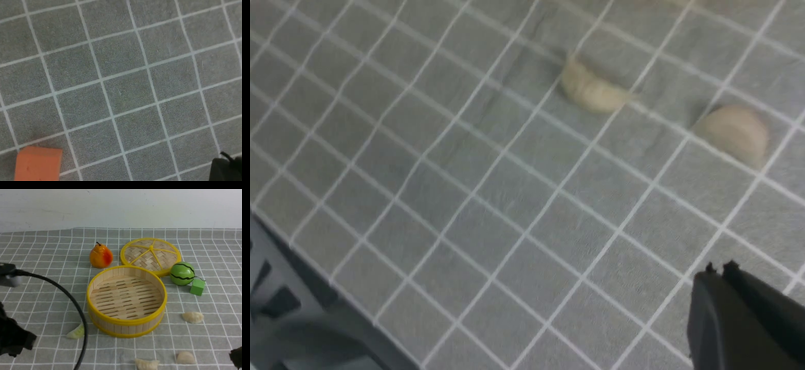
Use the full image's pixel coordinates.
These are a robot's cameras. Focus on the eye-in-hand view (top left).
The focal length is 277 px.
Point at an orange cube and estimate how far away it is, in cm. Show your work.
Pixel: (37, 171)
Opposite edges: (15, 170), (59, 174)
Size in pixels = sqrt((59 - 15)^2 + (174 - 170)^2) = 44 px
Actual size ≈ 3.8 cm
Distance from the camera = focal length * actual size / size in pixels = 277 * 3.8 / 44 = 23.9 cm
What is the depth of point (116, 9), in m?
0.28
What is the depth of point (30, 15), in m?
0.27
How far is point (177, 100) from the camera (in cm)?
29.2
